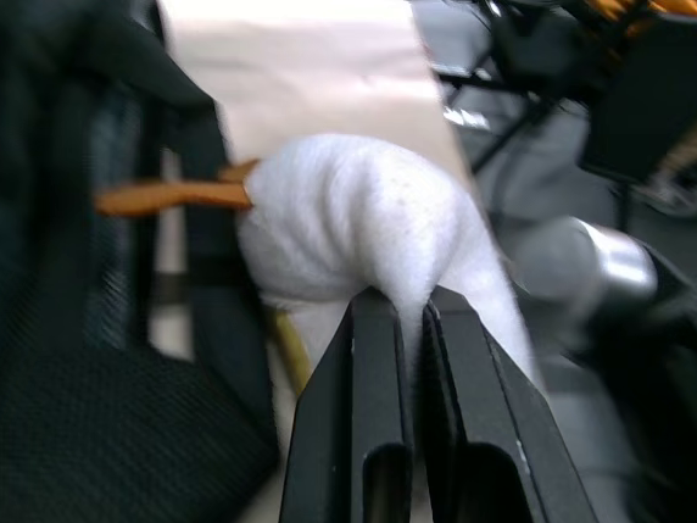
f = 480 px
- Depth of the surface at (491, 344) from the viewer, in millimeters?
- around 72 millimeters
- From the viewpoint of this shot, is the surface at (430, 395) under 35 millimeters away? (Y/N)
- N
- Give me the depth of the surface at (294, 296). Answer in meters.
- around 0.106 meters
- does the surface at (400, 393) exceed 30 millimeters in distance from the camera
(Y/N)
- Y
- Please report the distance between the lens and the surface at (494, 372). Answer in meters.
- around 0.068 meters
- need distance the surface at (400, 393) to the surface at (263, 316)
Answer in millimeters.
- around 65 millimeters
